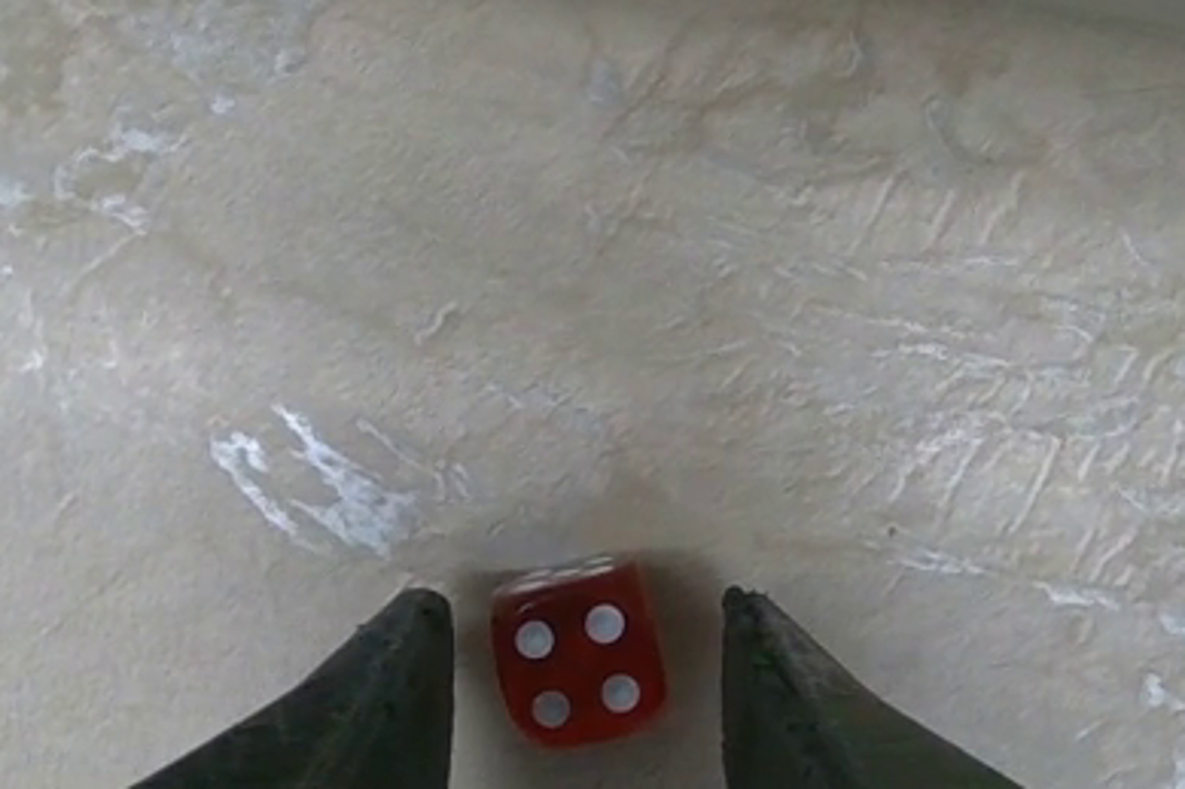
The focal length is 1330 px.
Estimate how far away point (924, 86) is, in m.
0.154
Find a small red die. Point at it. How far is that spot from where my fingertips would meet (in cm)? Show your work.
Where the fingertips would meet: pixel (586, 637), depth ≈ 14.8 cm
Small red die: pixel (574, 653), depth ≈ 14.9 cm
Forward = object depth - fingertip depth = 14.9 - 14.8 = 0.1 cm
Right of the fingertips ≈ -0.1 cm
Down from the fingertips ≈ 0.2 cm
Total distance = sqrt(forward^2 + right^2 + down^2) = sqrt(0.1^2 + (-0.1)^2 + 0.2^2) = 0.2 cm
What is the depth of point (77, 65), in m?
0.157
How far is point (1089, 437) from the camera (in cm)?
15.4
